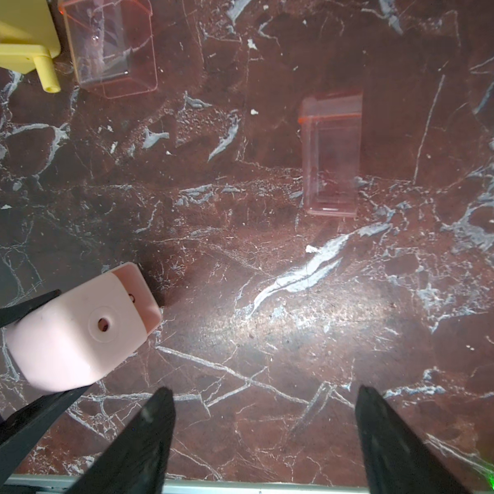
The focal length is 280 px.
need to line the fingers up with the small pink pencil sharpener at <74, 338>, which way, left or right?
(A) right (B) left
(B) left
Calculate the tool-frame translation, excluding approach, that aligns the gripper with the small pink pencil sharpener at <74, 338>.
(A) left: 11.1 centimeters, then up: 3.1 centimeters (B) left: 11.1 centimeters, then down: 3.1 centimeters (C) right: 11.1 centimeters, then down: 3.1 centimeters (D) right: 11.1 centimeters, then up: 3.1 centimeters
(B) left: 11.1 centimeters, then down: 3.1 centimeters
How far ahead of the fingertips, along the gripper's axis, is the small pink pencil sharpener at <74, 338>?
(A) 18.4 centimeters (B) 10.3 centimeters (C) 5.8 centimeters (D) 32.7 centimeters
(C) 5.8 centimeters
